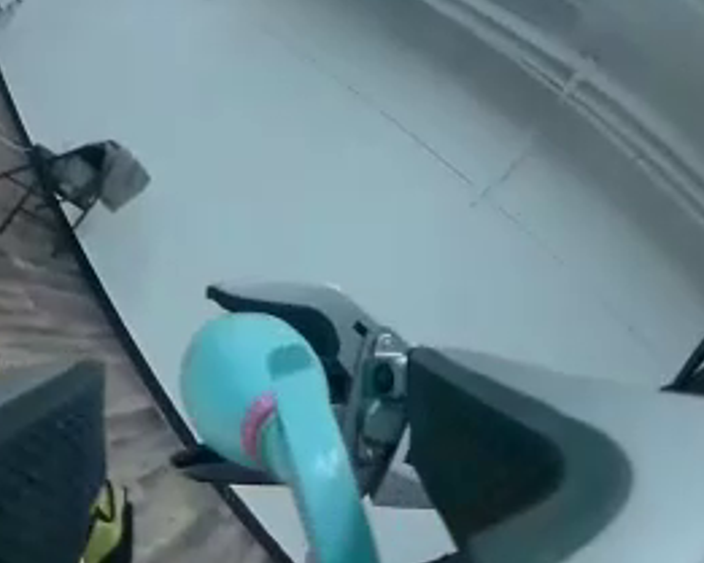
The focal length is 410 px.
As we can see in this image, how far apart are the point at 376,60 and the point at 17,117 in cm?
370.1

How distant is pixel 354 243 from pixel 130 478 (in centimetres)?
192.3

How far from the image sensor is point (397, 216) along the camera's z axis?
2.817 m

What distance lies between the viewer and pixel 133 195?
244.7 centimetres

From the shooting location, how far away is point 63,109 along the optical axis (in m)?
3.029

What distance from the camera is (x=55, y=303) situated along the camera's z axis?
7.309 ft

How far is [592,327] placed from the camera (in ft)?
8.809

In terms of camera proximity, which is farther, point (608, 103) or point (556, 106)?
point (556, 106)

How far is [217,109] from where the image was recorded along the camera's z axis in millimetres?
2981

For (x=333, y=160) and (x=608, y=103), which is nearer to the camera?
(x=608, y=103)

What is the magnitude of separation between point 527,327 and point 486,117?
1.507 m

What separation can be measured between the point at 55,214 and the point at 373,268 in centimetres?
259.0

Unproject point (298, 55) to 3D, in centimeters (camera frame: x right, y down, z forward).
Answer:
(-40.4, -188.2, 303.1)

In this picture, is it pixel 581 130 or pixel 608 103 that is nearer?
pixel 608 103

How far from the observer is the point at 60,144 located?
2973mm

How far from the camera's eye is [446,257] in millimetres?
2772

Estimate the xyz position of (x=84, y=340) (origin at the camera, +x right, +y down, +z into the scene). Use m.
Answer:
(-1.644, 0.467, 2.307)

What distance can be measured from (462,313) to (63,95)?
4.036 m

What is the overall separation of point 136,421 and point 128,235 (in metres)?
1.394

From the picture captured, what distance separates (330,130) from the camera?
9.581ft

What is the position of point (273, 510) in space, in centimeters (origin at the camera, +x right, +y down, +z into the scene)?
(-44.3, 150.4, 261.5)
